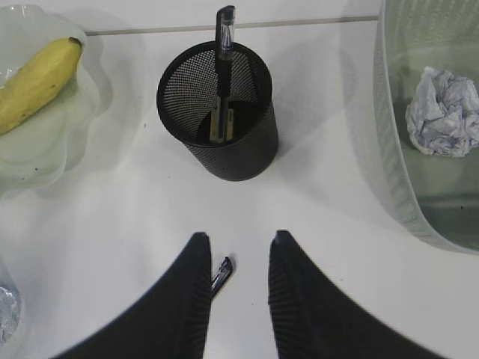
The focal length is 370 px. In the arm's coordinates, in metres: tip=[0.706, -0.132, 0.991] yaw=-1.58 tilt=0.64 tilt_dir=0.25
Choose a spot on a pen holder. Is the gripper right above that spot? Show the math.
Pen holder: at (187, 96)
Where the gripper would land: (276, 237)
Gap right in the image ≈ -0.068 m
Gap up in the image ≈ 0.116 m
Image right, in the arm's axes = (cos(yaw), sin(yaw)) = (cos(-1.58), sin(-1.58)) = (-0.009, -1.000)
Image up, in the arm's axes = (-sin(yaw), cos(yaw)) = (1.000, -0.009)
Move = gap right × image right + gap up × image up = -0.068 × (-0.009, -1.000) + 0.116 × (1.000, -0.009) = (0.117, 0.067) m
Target = tip + move = (0.706, -0.132) + (0.117, 0.067) = (0.823, -0.065) m
Distance to move = √(0.117² + 0.067²) = 0.135 m
Lined up (within 0.02 m)? 0.135 ≥ 0.02, so no
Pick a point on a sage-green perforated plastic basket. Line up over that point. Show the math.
Sage-green perforated plastic basket: at (421, 33)
Where the gripper would land: (276, 237)
Gap right in the image ≈ 0.134 m
Gap up in the image ≈ 0.178 m
Image right, in the arm's axes = (cos(yaw), sin(yaw)) = (cos(-1.58), sin(-1.58)) = (-0.009, -1.000)
Image up, in the arm's axes = (-sin(yaw), cos(yaw)) = (1.000, -0.009)
Move = gap right × image right + gap up × image up = 0.134 × (-0.009, -1.000) + 0.178 × (1.000, -0.009) = (0.177, -0.136) m
Target = tip + move = (0.706, -0.132) + (0.177, -0.136) = (0.883, -0.268) m
Distance to move = √(0.177² + (-0.136)²) = 0.223 m
Lined up already (within 0.02 m)? 0.223 ≥ 0.02, so no
